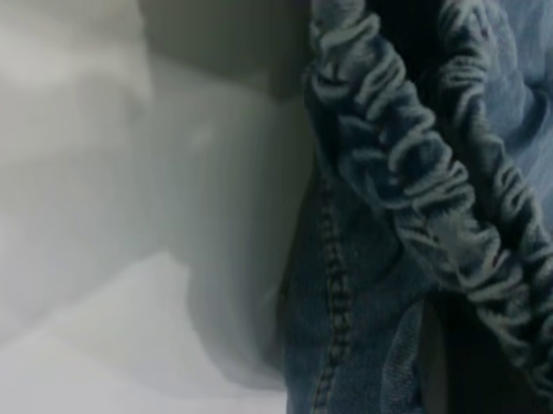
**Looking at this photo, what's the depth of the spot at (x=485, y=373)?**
The camera is separated from the spot at (x=485, y=373) by 0.093m.

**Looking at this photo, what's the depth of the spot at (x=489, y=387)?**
The camera is separated from the spot at (x=489, y=387) by 0.088m.

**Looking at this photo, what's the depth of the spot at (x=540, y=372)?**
The camera is separated from the spot at (x=540, y=372) by 0.096m.

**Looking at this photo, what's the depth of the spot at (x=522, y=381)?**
The camera is separated from the spot at (x=522, y=381) by 0.099m.

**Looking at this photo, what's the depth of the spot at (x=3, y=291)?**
The camera is separated from the spot at (x=3, y=291) by 0.158m.

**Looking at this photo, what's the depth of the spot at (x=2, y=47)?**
The camera is separated from the spot at (x=2, y=47) by 0.132m.

